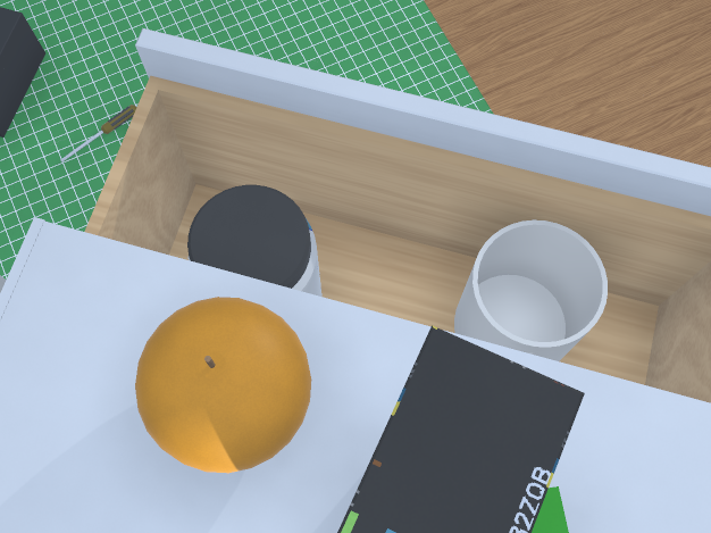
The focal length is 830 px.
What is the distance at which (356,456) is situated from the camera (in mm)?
384

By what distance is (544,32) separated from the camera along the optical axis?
5.821 ft

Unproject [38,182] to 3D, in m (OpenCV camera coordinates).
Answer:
(-0.310, -0.082, 0.810)

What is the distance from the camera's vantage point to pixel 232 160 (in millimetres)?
559

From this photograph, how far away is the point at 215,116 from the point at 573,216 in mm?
223

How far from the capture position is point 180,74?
19.21 inches

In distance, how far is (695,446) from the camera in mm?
387

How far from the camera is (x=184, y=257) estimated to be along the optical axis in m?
0.59

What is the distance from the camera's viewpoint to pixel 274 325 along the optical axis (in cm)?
34.7

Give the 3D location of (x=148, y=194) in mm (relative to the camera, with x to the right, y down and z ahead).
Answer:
(-131, -45, 524)

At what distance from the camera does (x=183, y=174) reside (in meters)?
0.58

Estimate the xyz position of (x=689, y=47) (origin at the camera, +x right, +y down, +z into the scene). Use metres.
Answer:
(0.700, -0.459, 1.763)

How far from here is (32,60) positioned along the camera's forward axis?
83.9 cm
